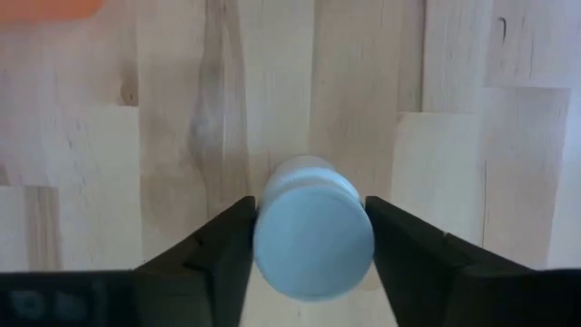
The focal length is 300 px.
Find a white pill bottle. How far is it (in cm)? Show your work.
Location: (313, 238)
Opposite edges: (254, 228), (372, 228)
Size in pixels = 372 - 254 = 118 px
True size ~ 3.4 cm
Depth = focal length * true size / size in pixels = 300 * 3.4 / 118 = 8.6 cm
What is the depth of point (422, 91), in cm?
14.9
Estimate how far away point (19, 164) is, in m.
0.154
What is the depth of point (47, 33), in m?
0.147
